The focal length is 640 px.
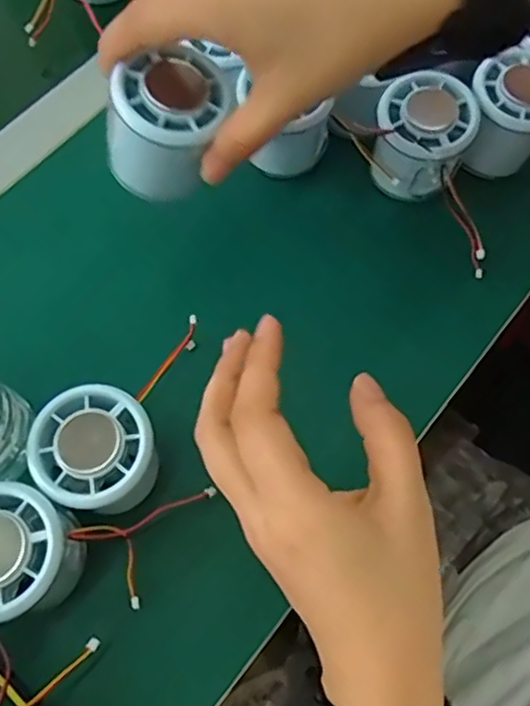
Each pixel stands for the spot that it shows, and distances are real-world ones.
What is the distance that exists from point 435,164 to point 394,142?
0.029m

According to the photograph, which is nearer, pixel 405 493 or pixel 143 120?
pixel 405 493

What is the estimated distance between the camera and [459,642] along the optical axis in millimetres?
435

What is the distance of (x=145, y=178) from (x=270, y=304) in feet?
0.507

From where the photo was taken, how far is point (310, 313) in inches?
17.92

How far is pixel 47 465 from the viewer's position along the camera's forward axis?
293 mm

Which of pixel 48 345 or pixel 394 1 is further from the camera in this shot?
pixel 48 345

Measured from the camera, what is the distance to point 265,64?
0.258 m

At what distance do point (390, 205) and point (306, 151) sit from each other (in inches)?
2.66

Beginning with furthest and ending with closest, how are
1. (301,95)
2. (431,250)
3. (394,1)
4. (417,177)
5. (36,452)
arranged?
(431,250), (417,177), (36,452), (301,95), (394,1)

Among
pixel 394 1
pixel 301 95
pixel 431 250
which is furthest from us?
pixel 431 250

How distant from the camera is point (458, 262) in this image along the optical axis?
430 mm

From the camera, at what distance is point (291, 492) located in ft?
0.775

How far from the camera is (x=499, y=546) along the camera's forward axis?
18.68 inches

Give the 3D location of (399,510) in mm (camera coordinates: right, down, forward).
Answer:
(51, 60, 246)

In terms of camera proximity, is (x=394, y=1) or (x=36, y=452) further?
(x=36, y=452)

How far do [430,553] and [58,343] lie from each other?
28.7 cm

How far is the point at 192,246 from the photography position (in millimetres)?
442

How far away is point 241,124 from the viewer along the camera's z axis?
284 mm

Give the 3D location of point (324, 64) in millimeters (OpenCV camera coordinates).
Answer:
(24, -116, 253)

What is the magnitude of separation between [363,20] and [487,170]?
0.204 m

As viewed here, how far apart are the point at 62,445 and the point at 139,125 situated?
0.150 m

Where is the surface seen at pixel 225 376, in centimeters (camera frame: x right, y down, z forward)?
(-1.7, 1.0, 27.2)
